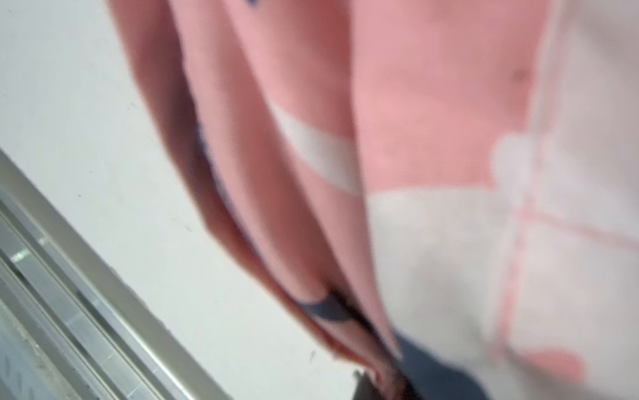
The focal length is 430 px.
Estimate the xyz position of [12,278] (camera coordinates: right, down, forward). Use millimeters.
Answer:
(-134, 31, 216)

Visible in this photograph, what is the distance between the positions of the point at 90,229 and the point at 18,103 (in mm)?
47

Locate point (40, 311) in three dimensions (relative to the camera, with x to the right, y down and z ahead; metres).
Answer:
(-0.119, 0.043, 0.211)

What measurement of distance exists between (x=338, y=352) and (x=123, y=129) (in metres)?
0.085

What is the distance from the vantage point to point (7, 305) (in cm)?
22.9

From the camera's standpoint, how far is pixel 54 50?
5.44 inches

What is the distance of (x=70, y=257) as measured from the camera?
180mm

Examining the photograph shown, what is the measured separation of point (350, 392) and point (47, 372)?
176 mm

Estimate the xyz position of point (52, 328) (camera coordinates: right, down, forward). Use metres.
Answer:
(-0.113, 0.050, 0.210)

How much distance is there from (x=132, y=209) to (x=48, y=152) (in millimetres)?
43

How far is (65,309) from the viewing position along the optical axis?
0.647 feet

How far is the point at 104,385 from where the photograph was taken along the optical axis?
0.656ft

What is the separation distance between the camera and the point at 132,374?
0.593 feet

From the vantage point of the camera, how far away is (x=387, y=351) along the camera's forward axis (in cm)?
9.8

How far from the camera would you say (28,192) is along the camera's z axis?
0.593 feet

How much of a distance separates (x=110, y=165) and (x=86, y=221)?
1.23 inches

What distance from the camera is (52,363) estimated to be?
0.727 ft

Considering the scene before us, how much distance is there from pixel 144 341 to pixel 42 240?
0.060 m
